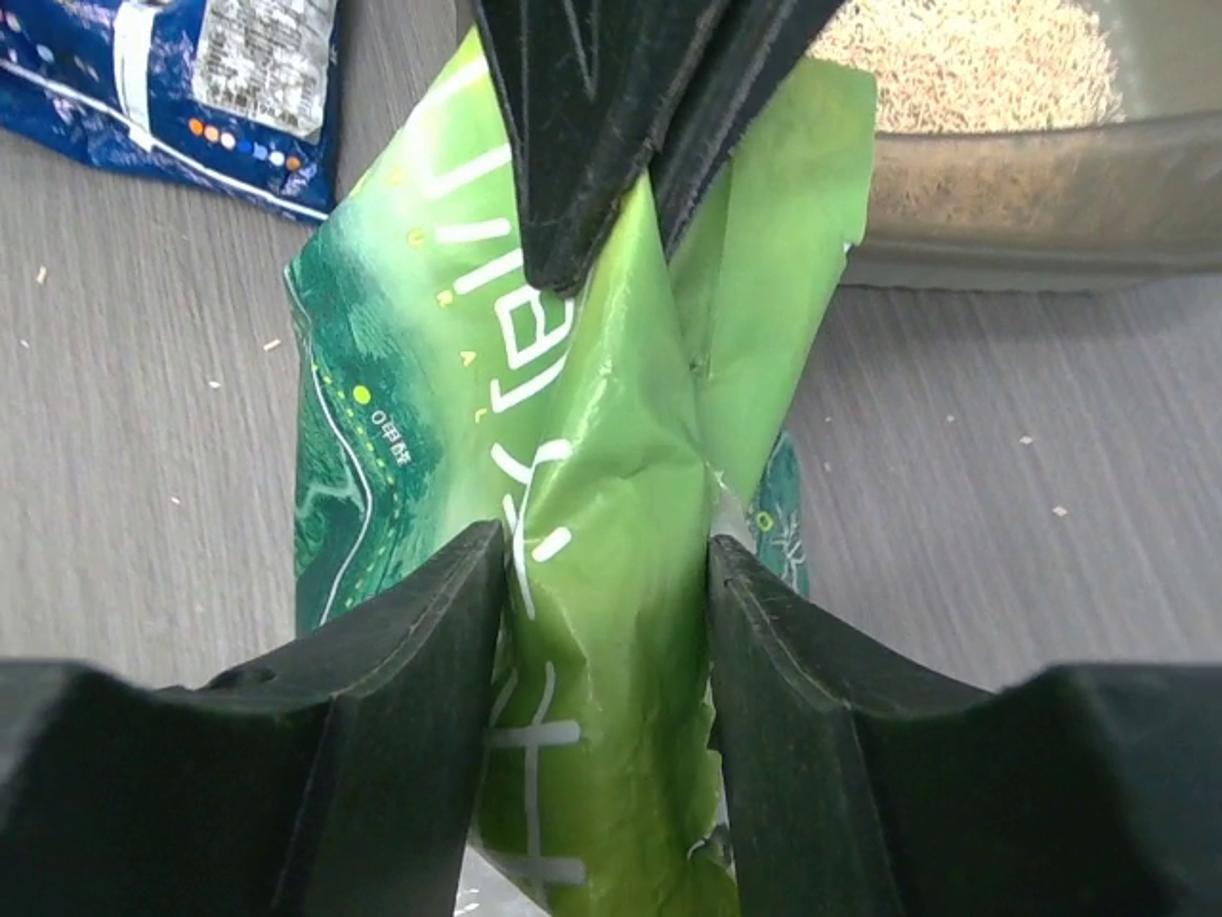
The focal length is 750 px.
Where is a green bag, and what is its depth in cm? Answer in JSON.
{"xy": [596, 421], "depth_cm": 12.5}
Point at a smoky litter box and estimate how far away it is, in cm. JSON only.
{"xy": [1003, 163], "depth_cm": 25.8}
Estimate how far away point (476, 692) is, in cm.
12.6
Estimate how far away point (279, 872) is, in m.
0.061
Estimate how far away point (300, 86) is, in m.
0.315
